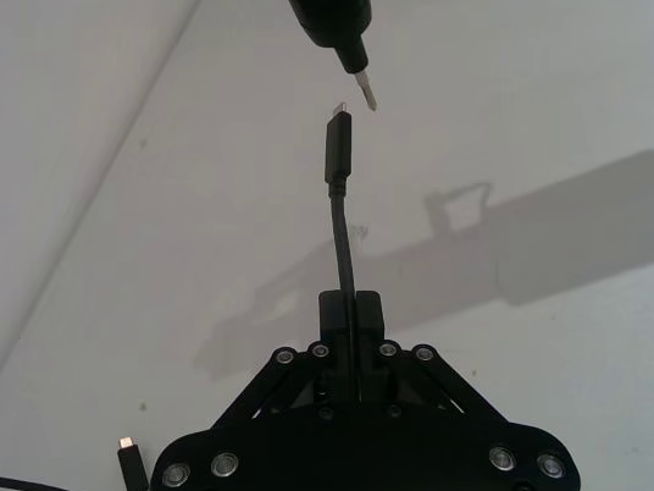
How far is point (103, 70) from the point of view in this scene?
1.534 feet

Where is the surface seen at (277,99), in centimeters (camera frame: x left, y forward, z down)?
(4.3, 41.5, -12.7)

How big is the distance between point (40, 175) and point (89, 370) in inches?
8.04

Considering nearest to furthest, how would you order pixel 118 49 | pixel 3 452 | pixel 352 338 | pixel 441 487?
pixel 441 487 < pixel 352 338 < pixel 3 452 < pixel 118 49

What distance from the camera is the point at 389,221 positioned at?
308mm

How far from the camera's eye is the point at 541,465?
0.340ft

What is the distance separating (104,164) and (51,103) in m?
0.066

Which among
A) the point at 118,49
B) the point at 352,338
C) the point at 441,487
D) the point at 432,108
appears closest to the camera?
the point at 441,487

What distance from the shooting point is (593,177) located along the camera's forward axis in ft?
0.943

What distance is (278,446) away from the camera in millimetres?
107

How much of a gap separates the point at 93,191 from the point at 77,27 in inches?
6.14

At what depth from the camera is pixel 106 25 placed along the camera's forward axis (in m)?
0.469

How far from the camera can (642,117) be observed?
30.4 cm

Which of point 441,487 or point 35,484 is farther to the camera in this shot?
point 35,484

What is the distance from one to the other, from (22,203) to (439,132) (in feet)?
1.146

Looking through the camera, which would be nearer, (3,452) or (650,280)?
(650,280)

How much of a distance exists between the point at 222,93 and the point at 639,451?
0.404 metres

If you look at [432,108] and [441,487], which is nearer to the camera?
[441,487]

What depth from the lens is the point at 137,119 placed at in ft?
1.519

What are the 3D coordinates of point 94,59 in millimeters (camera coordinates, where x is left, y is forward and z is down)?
(223, 458, -179)

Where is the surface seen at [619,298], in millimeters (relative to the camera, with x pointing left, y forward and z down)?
(-150, 243, 27)

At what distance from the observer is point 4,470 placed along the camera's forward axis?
29.1cm

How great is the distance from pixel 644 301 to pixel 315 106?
0.271 m
